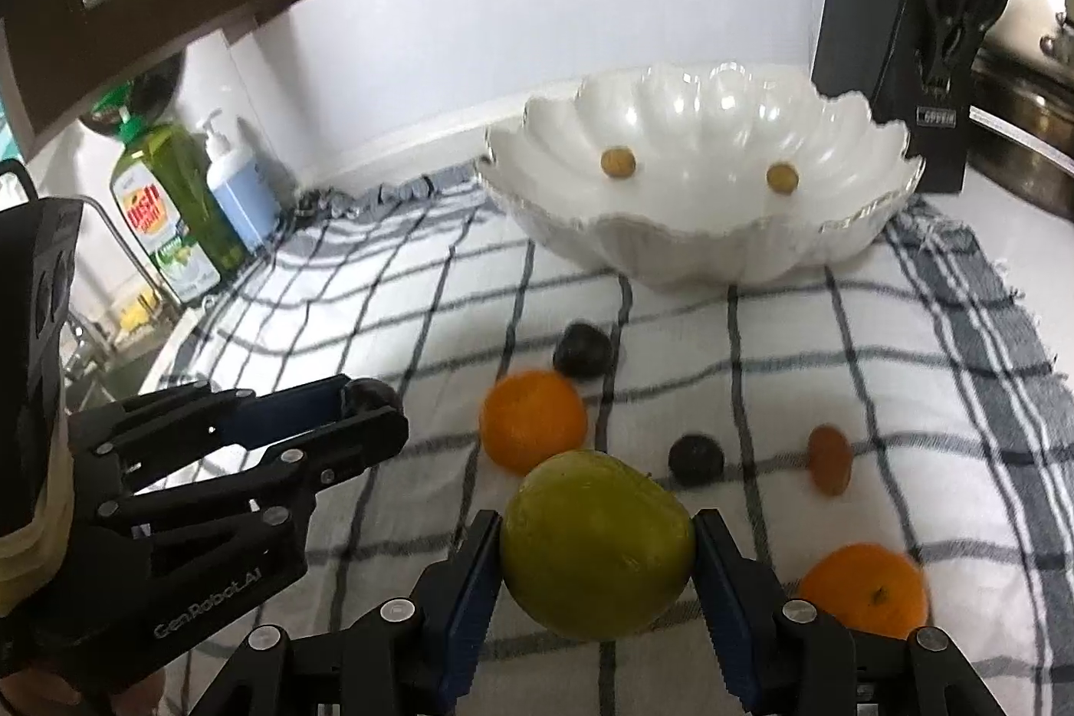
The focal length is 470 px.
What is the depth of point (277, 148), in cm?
39.2
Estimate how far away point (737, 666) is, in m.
0.073
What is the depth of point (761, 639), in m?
0.071
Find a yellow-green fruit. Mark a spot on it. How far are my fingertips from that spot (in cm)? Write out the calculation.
Where the fingertips would meet: at (601, 523), depth ≈ 12.9 cm
Yellow-green fruit: at (596, 548), depth ≈ 9.9 cm
Ahead = object depth − fingertip depth = 9.9 − 12.9 = -3.0 cm
Right of the fingertips ≈ -0.1 cm
Down from the fingertips ≈ -0.3 cm
Total distance = √(ahead² + right² + down²) = √((-3.0)² + (-0.1)² + (-0.3)²) = 3.0 cm
